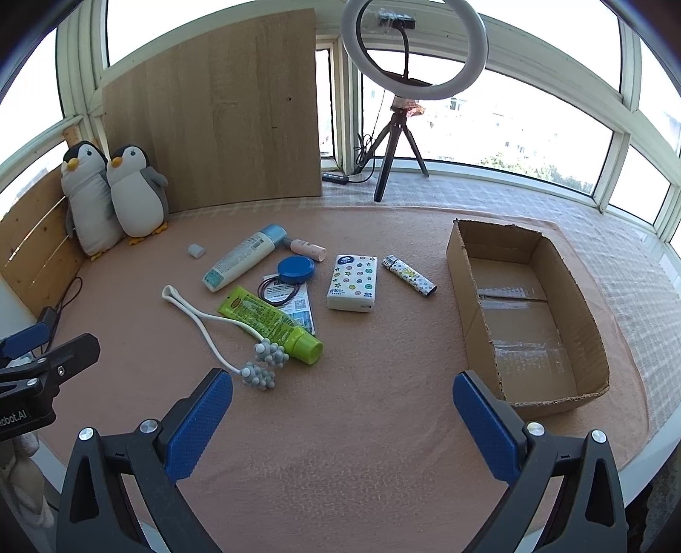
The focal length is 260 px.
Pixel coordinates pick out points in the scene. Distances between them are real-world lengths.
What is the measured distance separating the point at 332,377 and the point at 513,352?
216 millimetres

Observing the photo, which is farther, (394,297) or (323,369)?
(394,297)

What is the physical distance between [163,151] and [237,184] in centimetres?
21.3

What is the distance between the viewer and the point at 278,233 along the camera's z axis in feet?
1.275

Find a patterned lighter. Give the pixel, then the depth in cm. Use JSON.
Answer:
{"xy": [409, 275], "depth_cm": 34.1}

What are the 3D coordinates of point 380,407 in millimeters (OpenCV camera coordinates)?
(38, 110, 241)

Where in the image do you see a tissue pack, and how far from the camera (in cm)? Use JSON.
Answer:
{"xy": [353, 283], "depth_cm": 31.0}

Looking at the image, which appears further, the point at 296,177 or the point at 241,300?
the point at 296,177

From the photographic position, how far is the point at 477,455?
0.197 m

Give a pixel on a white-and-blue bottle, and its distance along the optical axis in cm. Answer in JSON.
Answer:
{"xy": [242, 262], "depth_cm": 35.4}

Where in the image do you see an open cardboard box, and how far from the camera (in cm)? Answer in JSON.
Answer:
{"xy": [468, 298], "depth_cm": 26.9}

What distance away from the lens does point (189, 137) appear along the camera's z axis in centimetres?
41.5

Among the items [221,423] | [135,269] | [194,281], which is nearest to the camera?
[221,423]

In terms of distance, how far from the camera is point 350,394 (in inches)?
9.88

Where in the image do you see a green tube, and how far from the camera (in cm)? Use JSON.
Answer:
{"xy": [272, 326], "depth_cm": 29.3}

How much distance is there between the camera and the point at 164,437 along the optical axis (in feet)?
0.189

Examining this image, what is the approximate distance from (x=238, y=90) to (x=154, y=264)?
371 millimetres

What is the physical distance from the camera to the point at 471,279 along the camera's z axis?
26.0 centimetres

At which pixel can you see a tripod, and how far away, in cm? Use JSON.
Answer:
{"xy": [404, 106], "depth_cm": 38.9}

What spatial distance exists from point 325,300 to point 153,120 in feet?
1.857

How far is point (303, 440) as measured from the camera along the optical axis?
220 mm

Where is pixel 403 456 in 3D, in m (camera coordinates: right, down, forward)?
(0.057, 0.149, 0.206)

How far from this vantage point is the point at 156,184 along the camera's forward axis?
42.6 cm
